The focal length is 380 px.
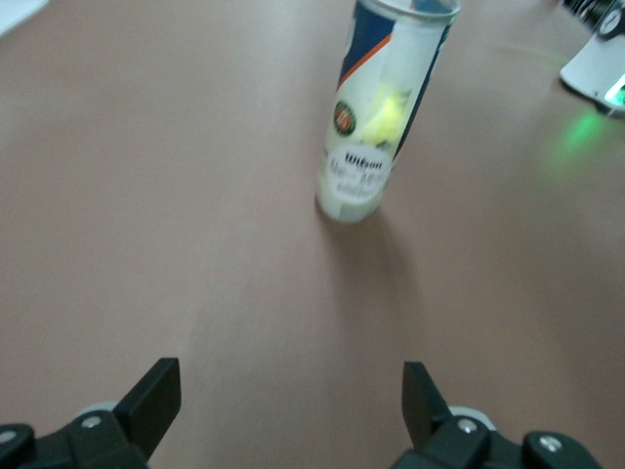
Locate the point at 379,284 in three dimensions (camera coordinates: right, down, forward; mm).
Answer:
(61, 44, 362)

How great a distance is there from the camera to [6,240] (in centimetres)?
32.1

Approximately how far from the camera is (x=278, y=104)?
0.530 meters

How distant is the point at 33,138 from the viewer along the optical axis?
40.4 cm

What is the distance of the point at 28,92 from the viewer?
0.450 m

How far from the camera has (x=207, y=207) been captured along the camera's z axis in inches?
15.16

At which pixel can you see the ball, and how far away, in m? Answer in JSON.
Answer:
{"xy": [388, 113], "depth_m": 0.302}

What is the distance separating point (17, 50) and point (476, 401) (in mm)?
679

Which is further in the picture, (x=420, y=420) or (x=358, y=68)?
(x=358, y=68)

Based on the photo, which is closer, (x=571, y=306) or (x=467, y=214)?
(x=571, y=306)

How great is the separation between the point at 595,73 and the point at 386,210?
0.584 metres

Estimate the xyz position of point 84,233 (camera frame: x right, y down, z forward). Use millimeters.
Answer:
(-209, -5, 340)

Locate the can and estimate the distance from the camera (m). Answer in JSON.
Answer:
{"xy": [363, 180], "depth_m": 0.357}

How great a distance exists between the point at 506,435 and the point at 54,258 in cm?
39.4

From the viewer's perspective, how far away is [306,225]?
1.290 feet

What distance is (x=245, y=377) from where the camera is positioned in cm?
28.4

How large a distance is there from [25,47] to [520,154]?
712 mm

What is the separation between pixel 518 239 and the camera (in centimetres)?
43.8

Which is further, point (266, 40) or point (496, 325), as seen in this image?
point (266, 40)
